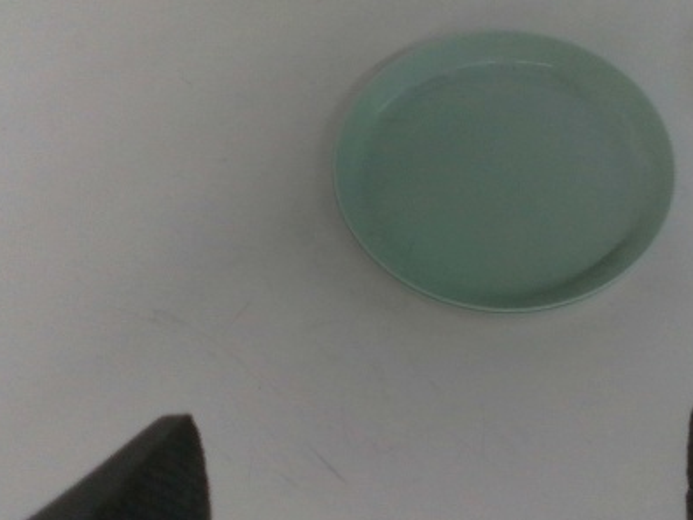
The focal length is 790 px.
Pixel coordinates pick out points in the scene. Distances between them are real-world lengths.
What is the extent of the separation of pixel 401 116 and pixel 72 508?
409 mm

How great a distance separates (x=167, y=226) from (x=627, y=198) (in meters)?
0.256

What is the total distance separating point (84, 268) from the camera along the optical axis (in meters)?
0.439

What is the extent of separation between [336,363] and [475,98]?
19.2cm

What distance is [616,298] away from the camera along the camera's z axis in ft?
1.325

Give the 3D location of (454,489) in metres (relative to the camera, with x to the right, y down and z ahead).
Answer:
(0.050, 0.106, 0.363)

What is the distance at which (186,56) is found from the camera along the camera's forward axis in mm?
524

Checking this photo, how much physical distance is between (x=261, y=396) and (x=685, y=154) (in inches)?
10.88

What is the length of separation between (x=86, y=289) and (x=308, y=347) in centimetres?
12.2

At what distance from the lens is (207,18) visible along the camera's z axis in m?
0.542

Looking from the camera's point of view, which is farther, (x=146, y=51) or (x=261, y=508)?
(x=146, y=51)

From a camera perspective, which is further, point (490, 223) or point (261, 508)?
point (490, 223)

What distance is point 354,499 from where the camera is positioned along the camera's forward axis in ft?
1.200

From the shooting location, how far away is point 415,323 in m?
0.409

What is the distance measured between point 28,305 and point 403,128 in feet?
0.741

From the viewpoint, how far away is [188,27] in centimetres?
53.9

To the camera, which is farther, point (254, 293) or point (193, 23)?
point (193, 23)

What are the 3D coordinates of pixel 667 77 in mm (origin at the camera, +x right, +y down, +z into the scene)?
(201, -115, 483)

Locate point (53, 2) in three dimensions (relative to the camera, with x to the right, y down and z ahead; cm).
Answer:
(-19.2, -17.0, 55.0)

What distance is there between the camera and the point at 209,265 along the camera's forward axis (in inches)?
17.17

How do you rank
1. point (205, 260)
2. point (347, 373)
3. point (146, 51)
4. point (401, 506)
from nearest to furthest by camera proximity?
point (401, 506) → point (347, 373) → point (205, 260) → point (146, 51)

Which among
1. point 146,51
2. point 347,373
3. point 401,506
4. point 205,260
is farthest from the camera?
point 146,51

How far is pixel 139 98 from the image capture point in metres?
0.504
